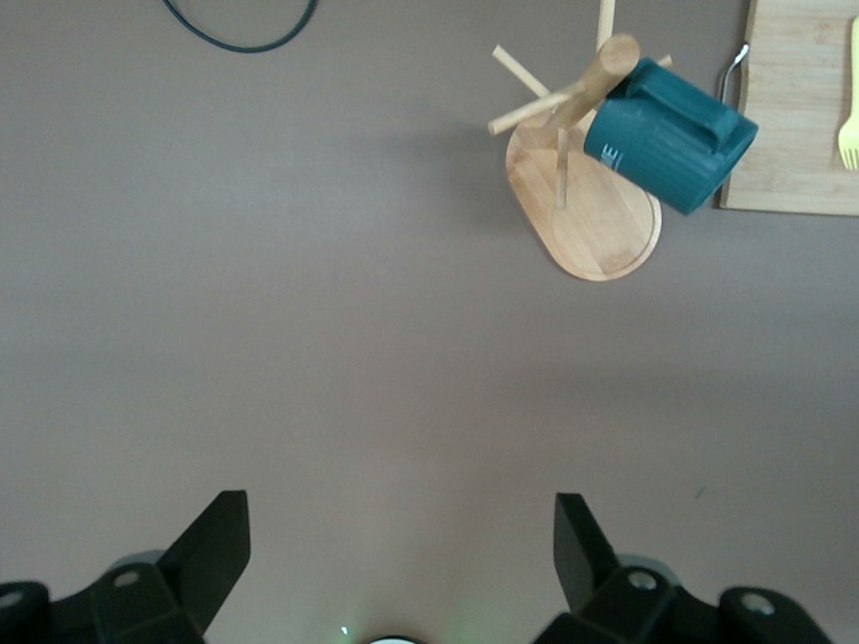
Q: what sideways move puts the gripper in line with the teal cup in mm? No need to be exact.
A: 169 right
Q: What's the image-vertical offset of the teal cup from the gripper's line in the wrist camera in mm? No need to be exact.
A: 180 up
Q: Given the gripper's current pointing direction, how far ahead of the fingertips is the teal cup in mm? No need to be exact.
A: 215
